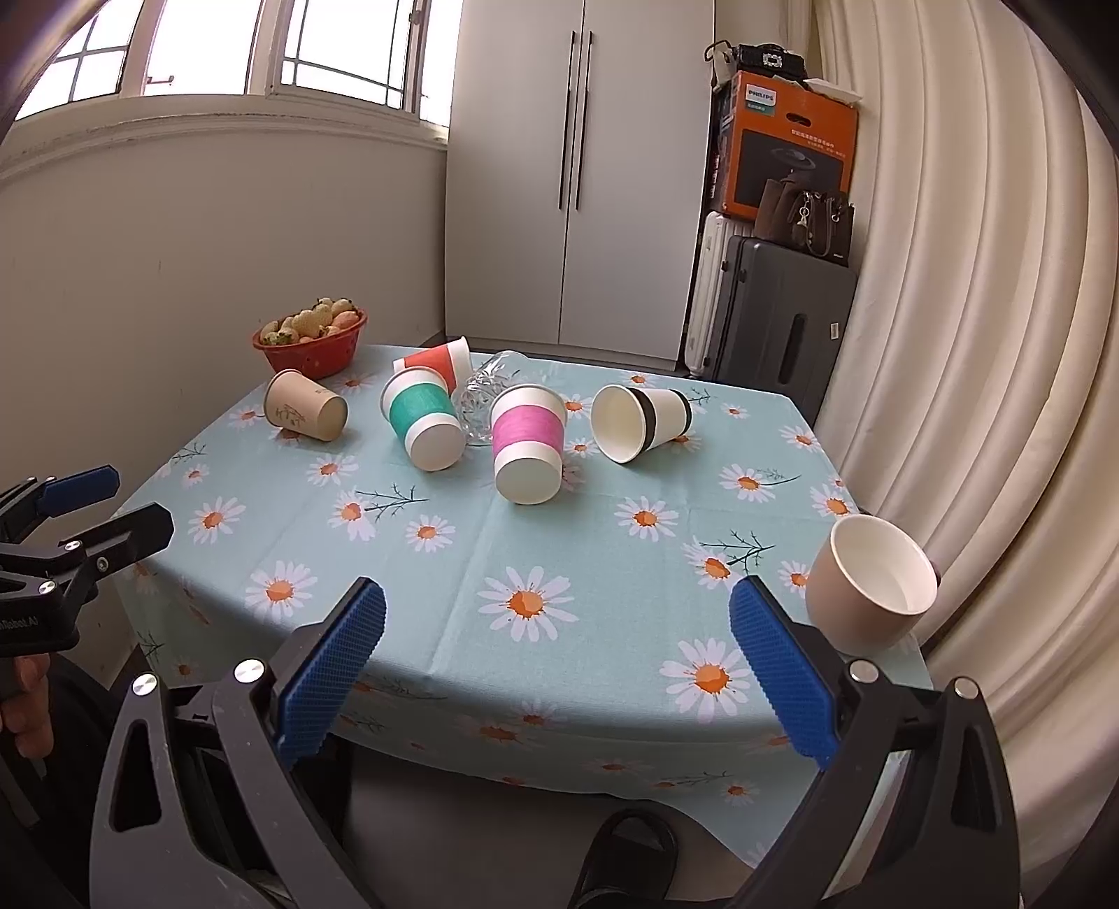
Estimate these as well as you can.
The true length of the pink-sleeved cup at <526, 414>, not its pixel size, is 11.0 cm.
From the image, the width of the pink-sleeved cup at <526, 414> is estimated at 5.8 cm.
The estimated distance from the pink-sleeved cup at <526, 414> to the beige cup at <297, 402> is 25.3 cm.
